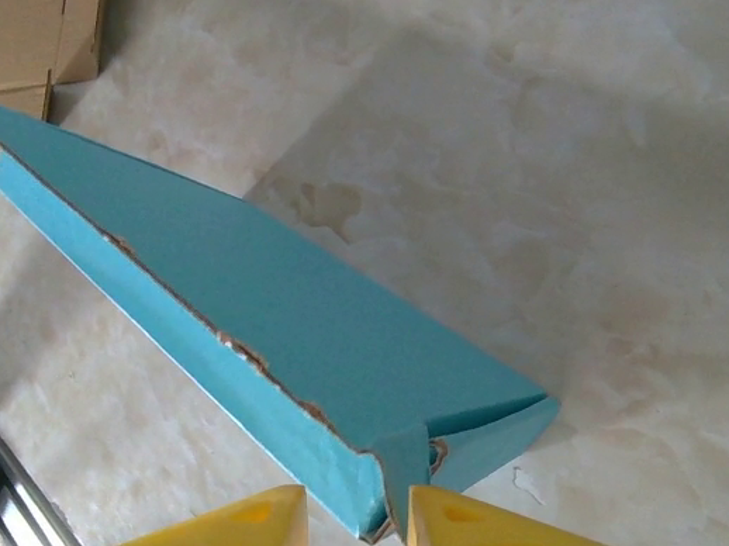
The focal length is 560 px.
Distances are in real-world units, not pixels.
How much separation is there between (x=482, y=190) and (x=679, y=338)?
0.099 meters

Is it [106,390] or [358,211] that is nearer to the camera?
[358,211]

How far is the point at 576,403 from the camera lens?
0.716 ft

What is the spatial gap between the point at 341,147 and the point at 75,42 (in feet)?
0.852

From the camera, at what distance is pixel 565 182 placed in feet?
0.760

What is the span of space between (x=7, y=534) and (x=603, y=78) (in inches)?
19.42

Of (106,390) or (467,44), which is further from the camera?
(106,390)

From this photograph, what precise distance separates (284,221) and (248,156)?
5.0cm

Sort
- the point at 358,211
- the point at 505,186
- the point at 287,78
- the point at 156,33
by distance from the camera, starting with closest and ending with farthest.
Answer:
1. the point at 505,186
2. the point at 358,211
3. the point at 287,78
4. the point at 156,33

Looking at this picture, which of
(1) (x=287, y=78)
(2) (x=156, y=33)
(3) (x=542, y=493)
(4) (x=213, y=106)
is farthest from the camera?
(2) (x=156, y=33)

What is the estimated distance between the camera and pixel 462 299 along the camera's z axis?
0.247 meters

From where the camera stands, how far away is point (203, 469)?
1.019 feet

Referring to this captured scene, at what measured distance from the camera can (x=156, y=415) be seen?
33.4 cm

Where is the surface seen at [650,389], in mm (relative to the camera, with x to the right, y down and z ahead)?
(107, 44, 206)

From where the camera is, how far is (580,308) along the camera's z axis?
0.222m

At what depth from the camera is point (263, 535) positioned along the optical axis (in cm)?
7.0

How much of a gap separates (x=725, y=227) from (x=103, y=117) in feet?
1.257

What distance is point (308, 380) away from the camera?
4.52 inches

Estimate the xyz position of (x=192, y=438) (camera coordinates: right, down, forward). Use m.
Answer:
(-0.101, 0.097, 0.318)

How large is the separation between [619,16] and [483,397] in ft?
0.552

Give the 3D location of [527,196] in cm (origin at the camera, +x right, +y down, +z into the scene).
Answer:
(6.9, -3.2, 23.8)

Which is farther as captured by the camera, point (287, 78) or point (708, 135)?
point (287, 78)

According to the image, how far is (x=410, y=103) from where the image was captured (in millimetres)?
272
